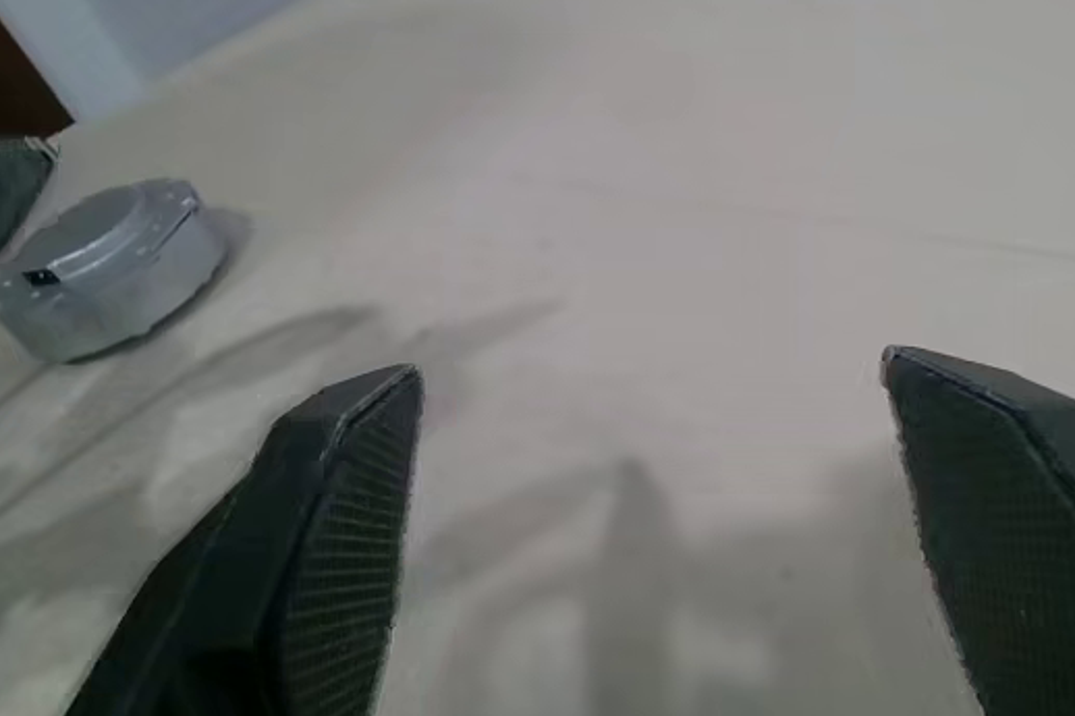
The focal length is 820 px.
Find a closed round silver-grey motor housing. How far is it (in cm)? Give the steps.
Position in the image: (108, 264)
Endpoints: (19, 341), (199, 197)
Apparent size = √((199 - 19)² + (341 - 197)²) = 231 px
True size ≈ 8.4 cm
Depth = focal length · true size / apparent size = 820 · 8.4 / 231 = 29.8 cm
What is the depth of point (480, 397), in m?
0.233
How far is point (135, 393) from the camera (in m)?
0.289
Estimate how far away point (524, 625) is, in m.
0.169
